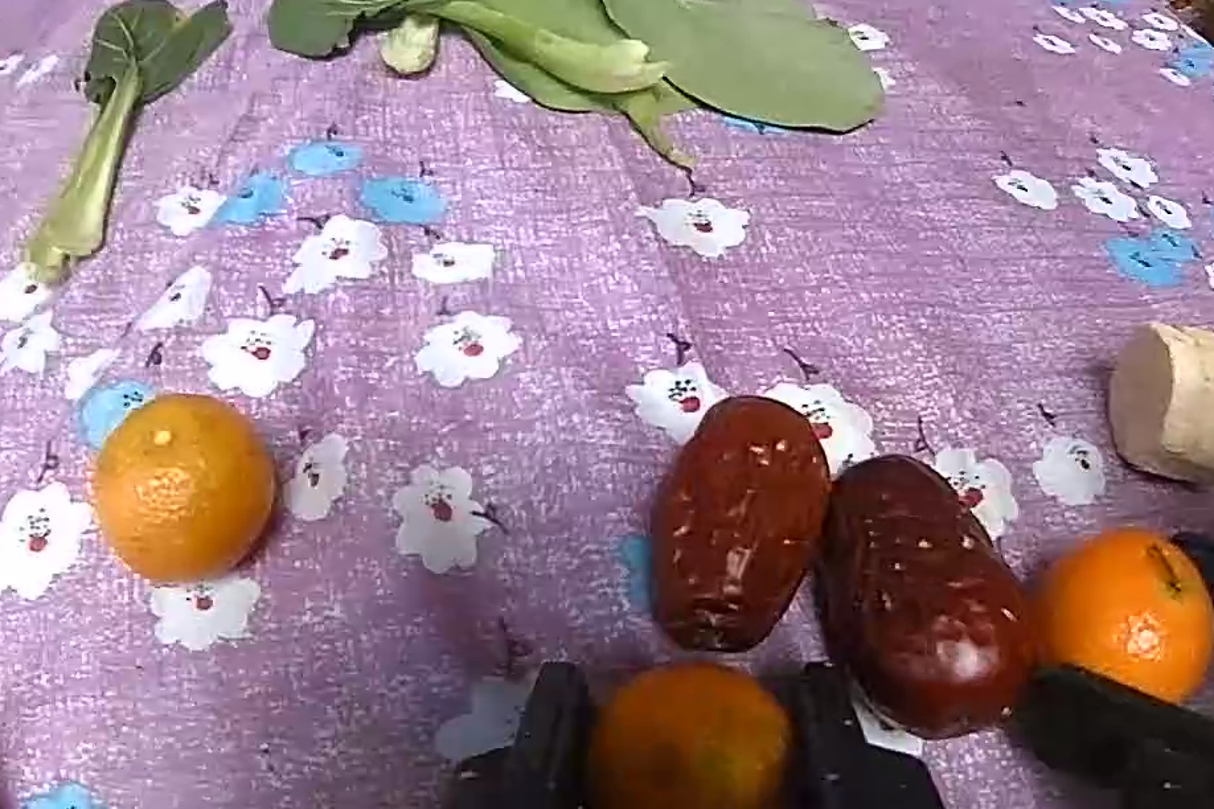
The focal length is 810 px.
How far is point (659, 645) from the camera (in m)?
0.134
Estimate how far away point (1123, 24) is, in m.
0.352
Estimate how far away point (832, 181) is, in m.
0.213
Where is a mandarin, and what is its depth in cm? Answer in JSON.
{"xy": [687, 775], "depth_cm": 10.0}
